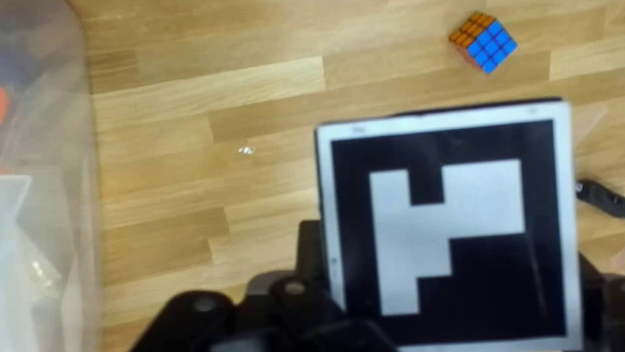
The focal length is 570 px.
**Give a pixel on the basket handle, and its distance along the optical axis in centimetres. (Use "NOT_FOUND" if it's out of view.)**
NOT_FOUND

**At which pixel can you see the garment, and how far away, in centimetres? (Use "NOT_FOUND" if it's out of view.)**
NOT_FOUND

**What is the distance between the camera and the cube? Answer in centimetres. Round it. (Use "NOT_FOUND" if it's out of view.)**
12 cm

